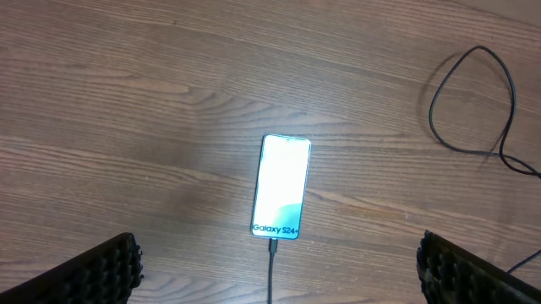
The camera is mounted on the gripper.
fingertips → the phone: 33.1cm
